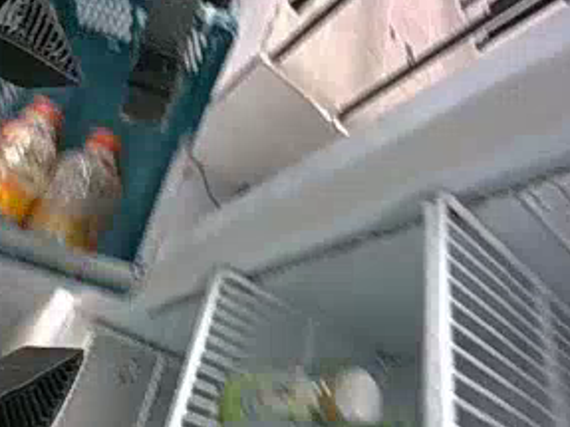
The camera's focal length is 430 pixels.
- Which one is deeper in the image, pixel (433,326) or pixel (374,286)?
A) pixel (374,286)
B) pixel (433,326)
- A
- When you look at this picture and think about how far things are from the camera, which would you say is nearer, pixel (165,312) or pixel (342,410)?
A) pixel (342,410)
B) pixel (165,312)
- A
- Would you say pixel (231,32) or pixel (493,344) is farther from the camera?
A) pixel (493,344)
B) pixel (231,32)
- A
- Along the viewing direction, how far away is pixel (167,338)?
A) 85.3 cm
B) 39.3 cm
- A
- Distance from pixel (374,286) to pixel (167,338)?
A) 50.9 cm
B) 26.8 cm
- A
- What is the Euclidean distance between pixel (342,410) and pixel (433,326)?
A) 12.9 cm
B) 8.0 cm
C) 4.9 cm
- A
